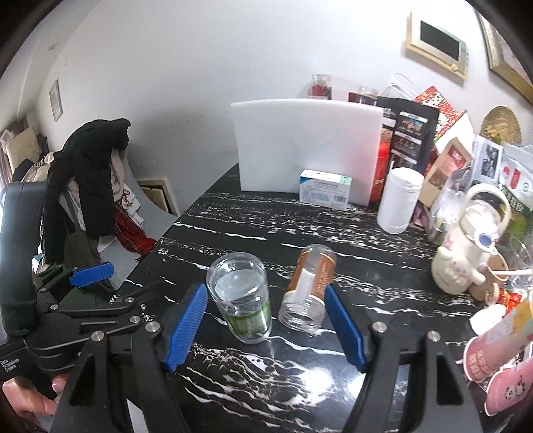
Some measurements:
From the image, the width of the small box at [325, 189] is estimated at 84mm.
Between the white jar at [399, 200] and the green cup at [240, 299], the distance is 361mm.
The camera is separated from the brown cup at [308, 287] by 252mm.
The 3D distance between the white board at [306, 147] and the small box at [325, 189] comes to 110mm.
